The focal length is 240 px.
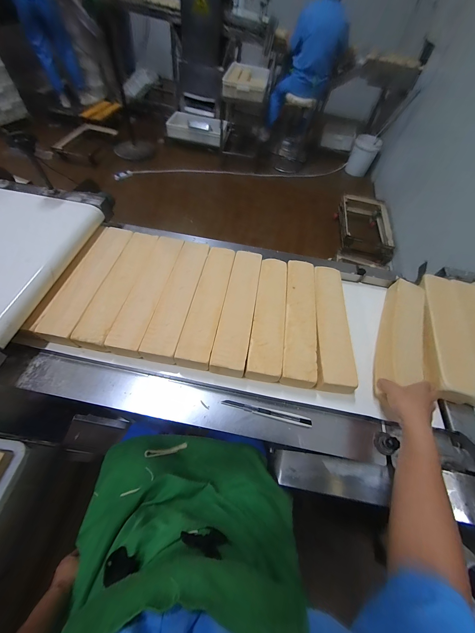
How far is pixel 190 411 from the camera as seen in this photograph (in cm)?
49.1

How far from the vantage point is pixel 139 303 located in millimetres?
574

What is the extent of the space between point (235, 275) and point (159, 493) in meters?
0.555

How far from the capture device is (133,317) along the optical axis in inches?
21.76

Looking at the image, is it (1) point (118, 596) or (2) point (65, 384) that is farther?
(2) point (65, 384)

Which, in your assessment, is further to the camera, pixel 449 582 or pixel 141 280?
pixel 141 280

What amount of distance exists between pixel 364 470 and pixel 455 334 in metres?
0.401

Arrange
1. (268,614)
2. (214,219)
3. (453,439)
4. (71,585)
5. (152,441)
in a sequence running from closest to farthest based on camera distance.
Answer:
(268,614)
(71,585)
(453,439)
(152,441)
(214,219)

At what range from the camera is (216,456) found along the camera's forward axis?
64.2cm

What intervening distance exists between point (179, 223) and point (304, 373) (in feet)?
7.148

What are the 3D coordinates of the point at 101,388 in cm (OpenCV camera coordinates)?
(-29.0, 15.4, 50.3)

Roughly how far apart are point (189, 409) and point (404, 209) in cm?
240.3

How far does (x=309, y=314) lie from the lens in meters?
0.589

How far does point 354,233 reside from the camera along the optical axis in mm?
2523

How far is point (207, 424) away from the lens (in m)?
0.479

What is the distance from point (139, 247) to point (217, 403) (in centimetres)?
48.4

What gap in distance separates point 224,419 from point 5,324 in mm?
491

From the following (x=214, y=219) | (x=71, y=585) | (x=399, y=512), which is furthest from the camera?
(x=214, y=219)

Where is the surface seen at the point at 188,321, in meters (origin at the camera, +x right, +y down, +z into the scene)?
(-0.114, 0.011, 0.556)

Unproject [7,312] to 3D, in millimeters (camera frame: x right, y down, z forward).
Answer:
(-477, -9, 490)

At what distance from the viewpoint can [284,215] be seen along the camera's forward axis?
242.4 cm

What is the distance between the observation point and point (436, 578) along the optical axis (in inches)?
11.22

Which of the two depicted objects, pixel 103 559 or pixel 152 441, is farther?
pixel 152 441
